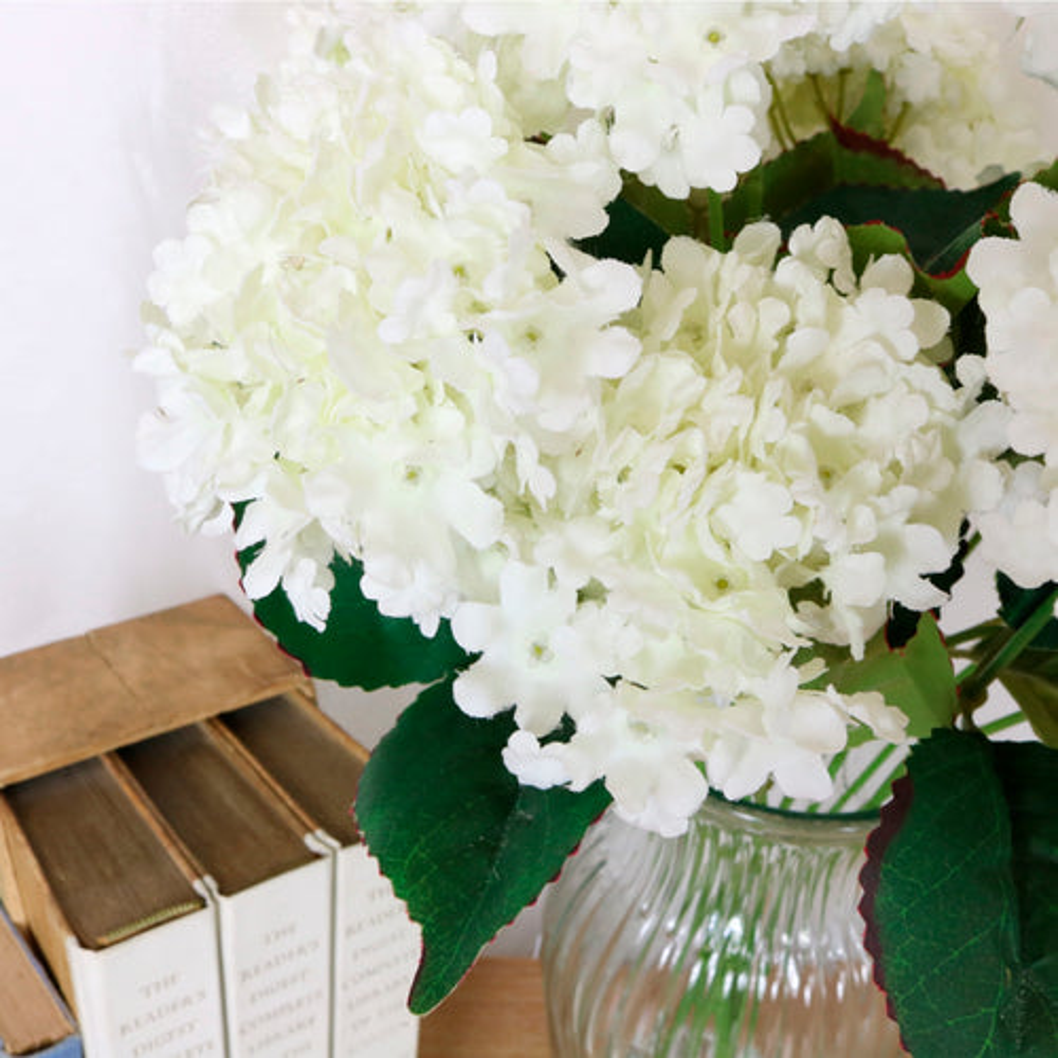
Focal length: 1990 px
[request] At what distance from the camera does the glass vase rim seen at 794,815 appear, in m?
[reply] 0.799 m.
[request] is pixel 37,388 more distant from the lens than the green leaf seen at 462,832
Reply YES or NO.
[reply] YES.
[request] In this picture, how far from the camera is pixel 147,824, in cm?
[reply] 88.0 cm.
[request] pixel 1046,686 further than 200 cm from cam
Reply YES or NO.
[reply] NO.
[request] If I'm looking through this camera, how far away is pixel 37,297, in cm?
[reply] 94.0 cm.
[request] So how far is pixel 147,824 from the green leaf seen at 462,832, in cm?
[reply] 20.3 cm.
